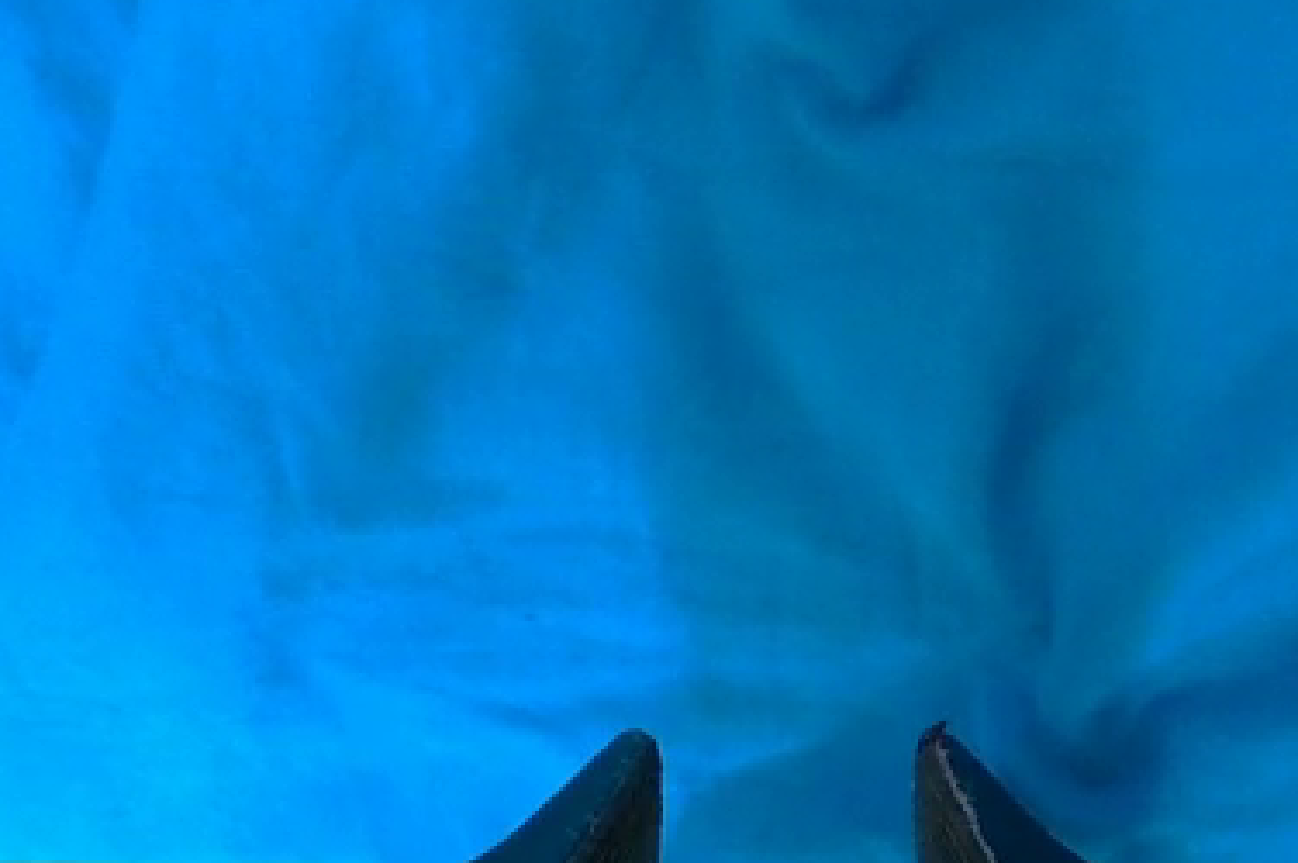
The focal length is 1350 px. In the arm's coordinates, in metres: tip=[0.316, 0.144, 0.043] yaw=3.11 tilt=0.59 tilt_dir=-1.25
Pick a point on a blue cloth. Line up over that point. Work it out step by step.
Blue cloth: at (384, 281)
Going straight down, the gripper lands at: (834, 633)
Gap right in the image ≈ -0.054 m
Gap up in the image ≈ 0.046 m
Image right, in the arm's axes = (cos(yaw), sin(yaw)) = (cos(3.11), sin(3.11)) = (-1.000, 0.032)
Image up, in the arm's axes = (-sin(yaw), cos(yaw)) = (-0.032, -1.000)
Move = gap right × image right + gap up × image up = -0.054 × (-1.000, 0.032) + 0.046 × (-0.032, -1.000) = (0.053, -0.048) m
New position = tip + move = (0.316, 0.144) + (0.053, -0.048) = (0.369, 0.096) m
Distance to move = √(0.053² + (-0.048)²) = 0.072 m
Lined up to begin with (within 0.02 m)? 0.072 ≥ 0.02, so no
